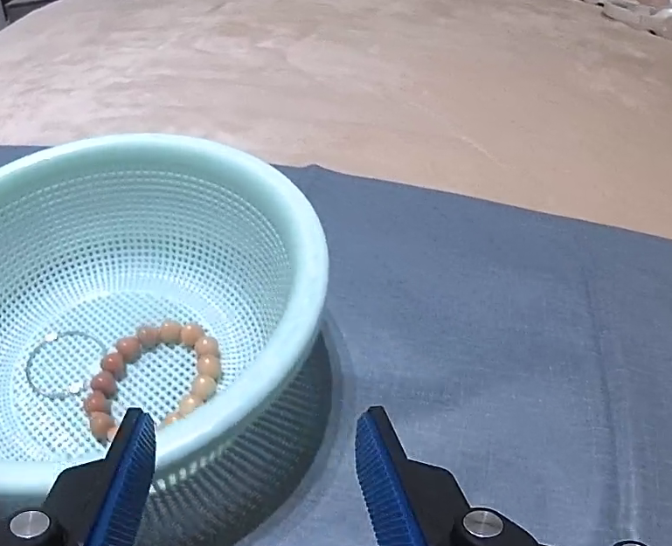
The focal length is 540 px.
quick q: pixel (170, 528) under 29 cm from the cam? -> yes
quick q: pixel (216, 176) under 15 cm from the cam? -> no
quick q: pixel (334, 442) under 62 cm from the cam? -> yes
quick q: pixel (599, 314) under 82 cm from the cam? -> yes
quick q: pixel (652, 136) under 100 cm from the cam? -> yes
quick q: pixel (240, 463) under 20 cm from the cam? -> no
